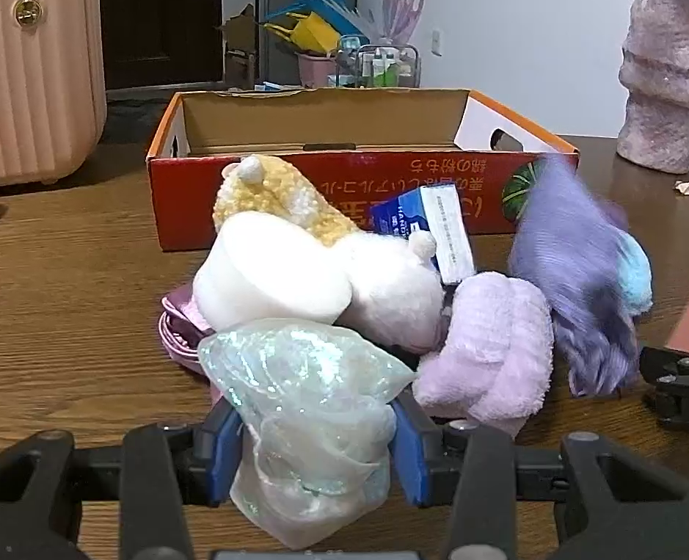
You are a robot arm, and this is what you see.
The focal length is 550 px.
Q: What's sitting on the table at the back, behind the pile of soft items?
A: an open red cardboard box
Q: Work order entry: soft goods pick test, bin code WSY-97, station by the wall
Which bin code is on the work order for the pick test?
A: WSY-97
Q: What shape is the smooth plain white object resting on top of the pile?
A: It's a rounded, stubby cylinder-like shape with a flattish end.
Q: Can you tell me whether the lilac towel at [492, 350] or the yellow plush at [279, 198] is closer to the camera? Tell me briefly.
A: Closer: the lilac towel
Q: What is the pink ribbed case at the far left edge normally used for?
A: It looks like a suitcase, normally used for carrying belongings when travelling.
